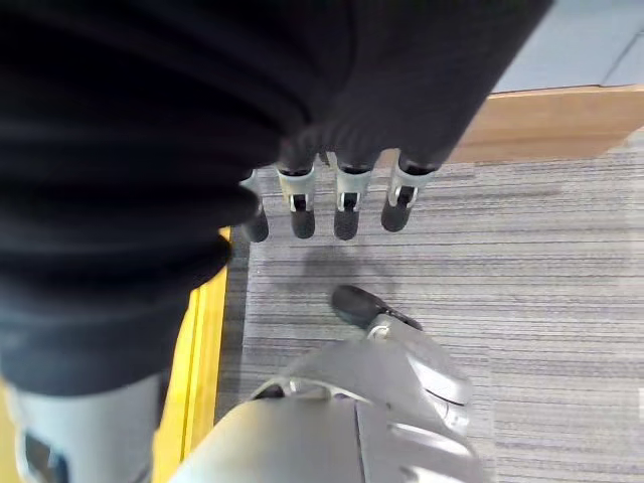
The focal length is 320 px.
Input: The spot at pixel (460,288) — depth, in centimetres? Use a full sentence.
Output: Measured from the camera, the spot at pixel (460,288) is 60.7 cm away.
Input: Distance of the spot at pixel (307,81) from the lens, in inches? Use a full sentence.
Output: The spot at pixel (307,81) lies at roughly 2.7 in from the camera.
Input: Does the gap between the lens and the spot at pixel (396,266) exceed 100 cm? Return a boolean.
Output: false
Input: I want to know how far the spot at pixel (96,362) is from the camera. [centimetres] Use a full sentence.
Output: Seen from the camera, the spot at pixel (96,362) lies at a depth of 6.0 cm.
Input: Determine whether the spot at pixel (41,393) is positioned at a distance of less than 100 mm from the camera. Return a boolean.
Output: true
